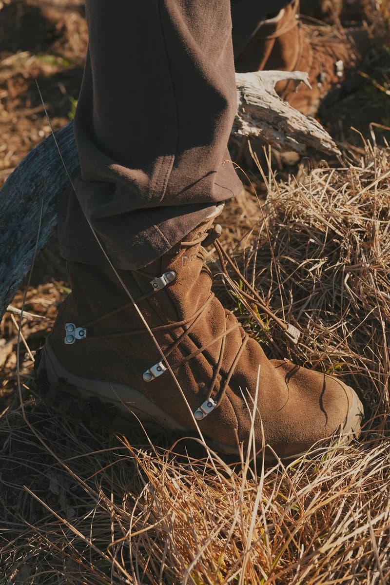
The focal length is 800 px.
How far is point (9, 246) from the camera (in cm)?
77.8
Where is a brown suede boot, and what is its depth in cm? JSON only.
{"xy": [192, 354], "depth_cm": 71.2}
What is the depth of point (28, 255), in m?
0.775
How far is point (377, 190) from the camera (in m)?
0.862
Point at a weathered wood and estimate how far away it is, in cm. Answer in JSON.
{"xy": [277, 114], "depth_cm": 82.6}
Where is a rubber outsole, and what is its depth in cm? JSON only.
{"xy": [134, 404], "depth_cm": 73.3}
